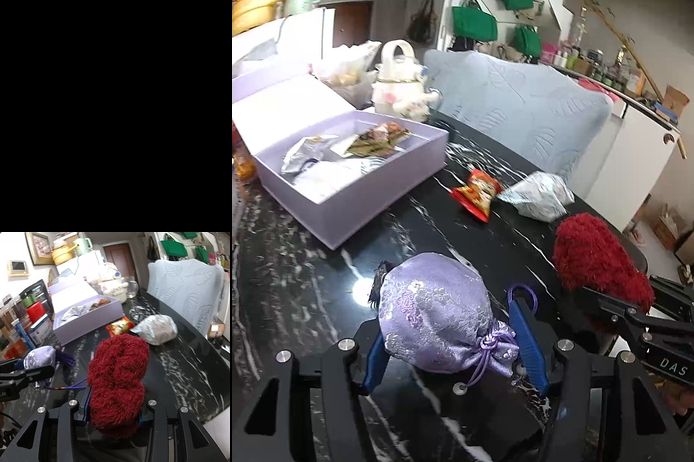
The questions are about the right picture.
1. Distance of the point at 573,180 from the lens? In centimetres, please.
~156.7 centimetres.
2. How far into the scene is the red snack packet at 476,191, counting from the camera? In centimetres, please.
~26.0 centimetres.
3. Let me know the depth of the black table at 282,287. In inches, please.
~6.3 inches.
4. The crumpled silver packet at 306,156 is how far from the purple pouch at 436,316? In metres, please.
~0.326 metres.
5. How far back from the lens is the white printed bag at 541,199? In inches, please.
~10.3 inches.
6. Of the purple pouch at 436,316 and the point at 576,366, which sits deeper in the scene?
The purple pouch at 436,316.
